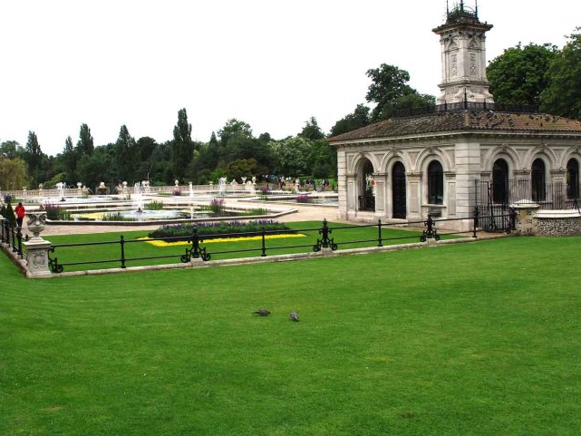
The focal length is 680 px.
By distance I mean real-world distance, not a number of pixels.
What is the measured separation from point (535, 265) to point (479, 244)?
6.75 m

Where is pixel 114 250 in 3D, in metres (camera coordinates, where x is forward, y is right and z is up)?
(24.86, -6.37, -1.18)

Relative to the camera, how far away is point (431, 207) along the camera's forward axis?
31752 mm

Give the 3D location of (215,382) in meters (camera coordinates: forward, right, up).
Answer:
(8.33, -0.92, -2.01)

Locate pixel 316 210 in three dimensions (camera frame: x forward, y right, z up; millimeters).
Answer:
(45682, 1757, 481)

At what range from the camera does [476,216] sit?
25.1 meters

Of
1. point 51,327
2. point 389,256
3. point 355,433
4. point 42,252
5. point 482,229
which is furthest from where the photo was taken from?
point 482,229

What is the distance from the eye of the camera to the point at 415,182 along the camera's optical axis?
32609 millimetres

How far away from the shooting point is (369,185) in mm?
64275

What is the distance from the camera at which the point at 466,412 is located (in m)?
7.44

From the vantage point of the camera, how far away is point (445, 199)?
1219 inches

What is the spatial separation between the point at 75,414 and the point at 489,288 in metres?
9.65

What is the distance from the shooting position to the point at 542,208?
1291 inches

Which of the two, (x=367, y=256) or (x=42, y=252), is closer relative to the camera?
(x=42, y=252)

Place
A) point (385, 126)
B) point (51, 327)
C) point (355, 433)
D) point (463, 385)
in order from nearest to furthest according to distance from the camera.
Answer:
point (355, 433)
point (463, 385)
point (51, 327)
point (385, 126)

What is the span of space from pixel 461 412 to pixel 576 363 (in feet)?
8.54

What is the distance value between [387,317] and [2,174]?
68.7 m

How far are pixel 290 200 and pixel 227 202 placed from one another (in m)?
5.34

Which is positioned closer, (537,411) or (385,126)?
(537,411)

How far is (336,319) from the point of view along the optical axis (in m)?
11.8

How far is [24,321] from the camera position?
10.5 meters

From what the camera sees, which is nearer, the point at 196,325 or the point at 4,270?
the point at 196,325

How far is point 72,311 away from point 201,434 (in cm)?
595
